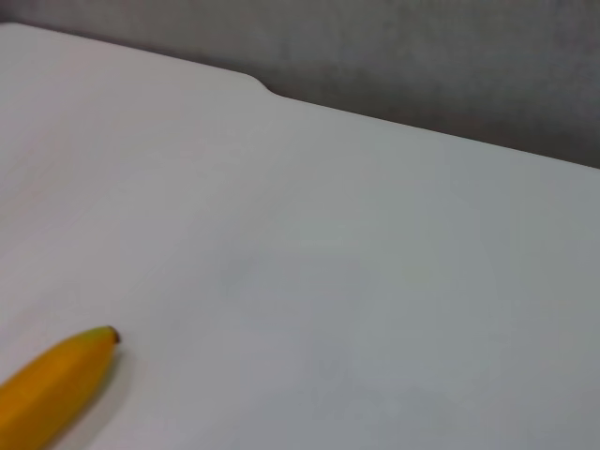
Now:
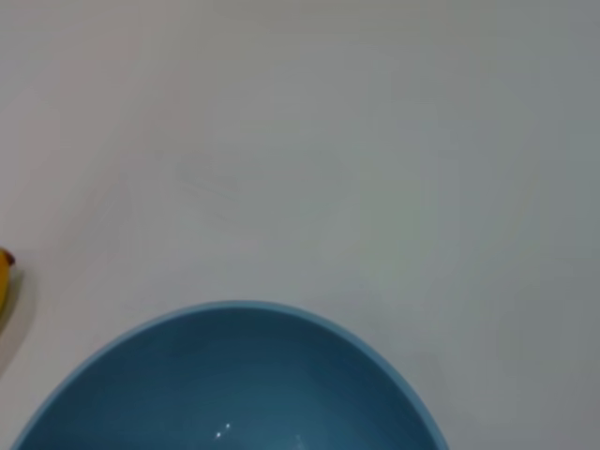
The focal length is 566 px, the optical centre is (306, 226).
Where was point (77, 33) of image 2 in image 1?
[201, 147]
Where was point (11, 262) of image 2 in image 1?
[117, 340]
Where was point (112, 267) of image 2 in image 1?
[206, 363]
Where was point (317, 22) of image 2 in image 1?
[413, 168]
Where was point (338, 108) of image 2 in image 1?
[428, 248]
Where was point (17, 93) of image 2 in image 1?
[143, 191]
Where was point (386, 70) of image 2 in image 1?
[475, 221]
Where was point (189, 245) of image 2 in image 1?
[278, 353]
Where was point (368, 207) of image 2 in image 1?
[451, 347]
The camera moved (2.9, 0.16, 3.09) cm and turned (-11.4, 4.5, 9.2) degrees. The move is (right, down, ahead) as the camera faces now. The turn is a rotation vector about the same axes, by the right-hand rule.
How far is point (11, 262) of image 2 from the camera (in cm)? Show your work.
Same point in image 1: (117, 340)
Lens distortion: small
Corrected for the turn = (117, 340) rotated by (11.4, -4.5, -9.2) degrees = (84, 260)
Disparity in x = 84 − 11 = 73 px
Pixels from centre = 84 − 306 = -222 px
Depth = (focal length × move right − pixels from centre × move ahead) / disparity = (566 × 2.9 − (-222) × 3.09) / 73 = (1641.4 − (-685.98)) / 73 = 2327.38 / 73 = 31.9 cm
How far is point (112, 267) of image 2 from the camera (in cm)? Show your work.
Same point in image 1: (206, 363)
Lens distortion: small
Corrected for the turn = (206, 363) rotated by (11.4, -4.5, -9.2) degrees = (177, 267)
Disparity in x = 177 − 112 = 65 px
Pixels from centre = 177 − 306 = -129 px
Depth = (focal length × move right − pixels from centre × move ahead) / disparity = (566 × 2.9 − (-129) × 3.09) / 65 = (1641.4 − (-398.61)) / 65 = 2040.01 / 65 = 31.4 cm
